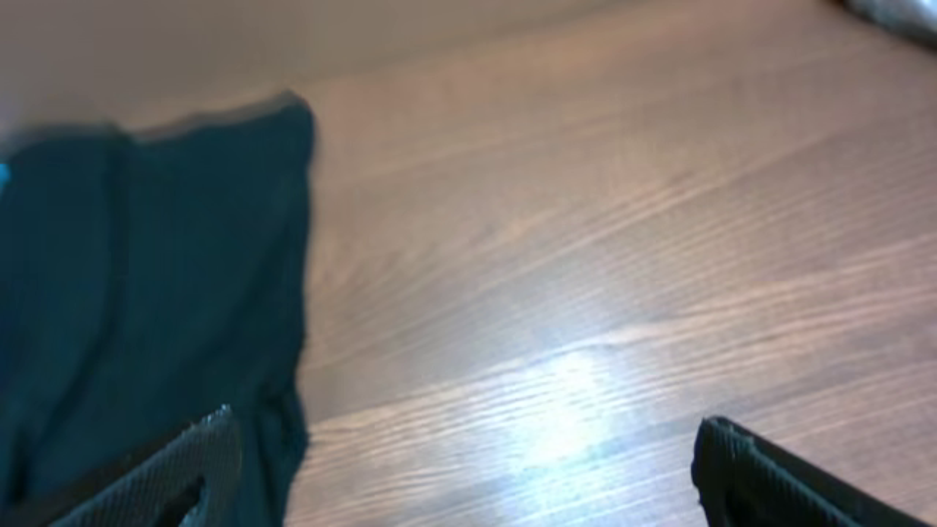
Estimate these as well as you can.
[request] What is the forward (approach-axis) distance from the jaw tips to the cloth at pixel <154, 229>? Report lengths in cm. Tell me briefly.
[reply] The cloth at pixel <154, 229> is 31.3 centimetres ahead.
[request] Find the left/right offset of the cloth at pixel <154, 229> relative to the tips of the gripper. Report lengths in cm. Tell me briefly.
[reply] It comes to 27.7 centimetres left.
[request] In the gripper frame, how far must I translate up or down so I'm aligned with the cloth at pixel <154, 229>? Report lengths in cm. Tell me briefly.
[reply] It's 8.1 centimetres down.
